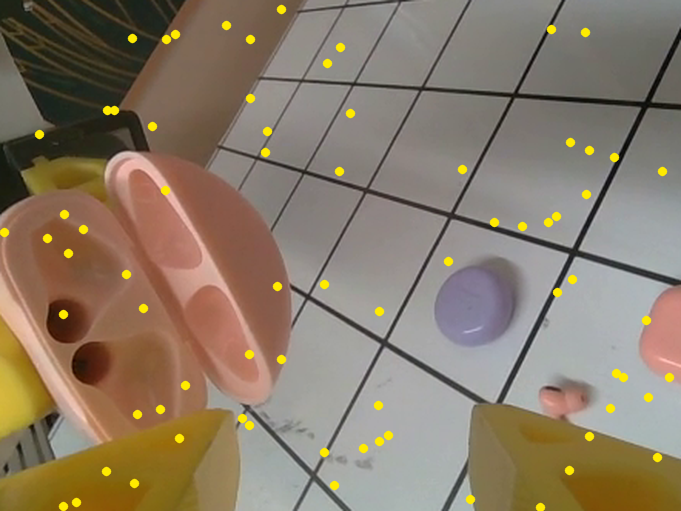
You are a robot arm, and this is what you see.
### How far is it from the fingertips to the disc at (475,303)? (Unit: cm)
27.4

